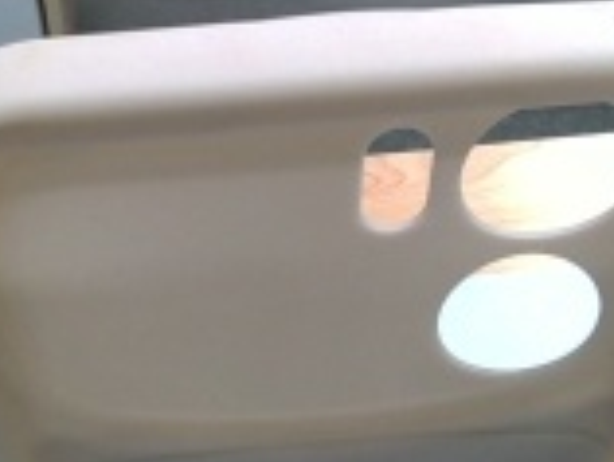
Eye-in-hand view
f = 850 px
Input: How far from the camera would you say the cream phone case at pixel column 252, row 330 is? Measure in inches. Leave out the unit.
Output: 3.3
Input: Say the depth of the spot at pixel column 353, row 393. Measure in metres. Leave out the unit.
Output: 0.092
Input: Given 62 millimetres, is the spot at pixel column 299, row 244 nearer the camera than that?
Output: No
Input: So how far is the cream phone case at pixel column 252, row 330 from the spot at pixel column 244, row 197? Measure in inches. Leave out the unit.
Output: 0.6
